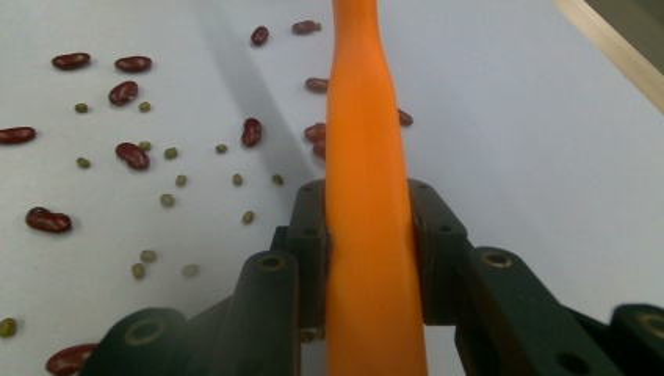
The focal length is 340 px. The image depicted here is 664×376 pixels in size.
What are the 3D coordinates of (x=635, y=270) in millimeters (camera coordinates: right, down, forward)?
(160, 44, 178)

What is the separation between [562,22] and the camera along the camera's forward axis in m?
0.290

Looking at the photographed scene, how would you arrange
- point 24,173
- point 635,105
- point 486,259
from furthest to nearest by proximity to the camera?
1. point 635,105
2. point 24,173
3. point 486,259

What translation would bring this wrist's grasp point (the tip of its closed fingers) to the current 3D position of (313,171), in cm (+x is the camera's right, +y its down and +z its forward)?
(-1.7, -1.4, 5.3)

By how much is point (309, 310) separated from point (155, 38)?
0.179 meters

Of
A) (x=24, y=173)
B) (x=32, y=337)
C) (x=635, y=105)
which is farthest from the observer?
(x=635, y=105)

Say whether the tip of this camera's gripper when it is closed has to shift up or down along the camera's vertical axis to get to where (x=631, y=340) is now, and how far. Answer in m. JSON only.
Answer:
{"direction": "down", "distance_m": 0.018}

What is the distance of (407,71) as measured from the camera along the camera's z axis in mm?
217

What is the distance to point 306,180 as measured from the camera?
16.2 centimetres

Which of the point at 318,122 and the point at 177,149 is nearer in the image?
the point at 177,149

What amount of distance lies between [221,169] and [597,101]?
0.264 metres

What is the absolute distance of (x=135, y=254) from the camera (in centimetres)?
13.0

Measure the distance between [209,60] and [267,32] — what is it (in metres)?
0.039

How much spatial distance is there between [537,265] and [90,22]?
264 mm

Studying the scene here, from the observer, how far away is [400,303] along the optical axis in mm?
73

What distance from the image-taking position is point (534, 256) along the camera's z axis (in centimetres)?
16.9

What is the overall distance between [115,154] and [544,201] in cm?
21.7

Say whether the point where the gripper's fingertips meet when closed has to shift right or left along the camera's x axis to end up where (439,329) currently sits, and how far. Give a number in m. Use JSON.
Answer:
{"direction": "right", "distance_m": 0.033}

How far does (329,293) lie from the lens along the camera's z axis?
0.078 m

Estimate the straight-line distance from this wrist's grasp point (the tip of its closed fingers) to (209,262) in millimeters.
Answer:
66

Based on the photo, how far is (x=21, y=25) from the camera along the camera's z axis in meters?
0.170

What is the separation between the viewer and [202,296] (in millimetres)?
128

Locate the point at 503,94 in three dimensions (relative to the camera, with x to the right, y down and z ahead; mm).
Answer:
(115, -61, 225)

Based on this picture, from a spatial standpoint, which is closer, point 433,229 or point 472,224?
point 433,229

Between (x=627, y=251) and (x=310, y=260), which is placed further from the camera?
(x=627, y=251)

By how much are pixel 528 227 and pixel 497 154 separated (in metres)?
0.046

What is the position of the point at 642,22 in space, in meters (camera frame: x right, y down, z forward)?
(0.938, -0.495, 1.022)
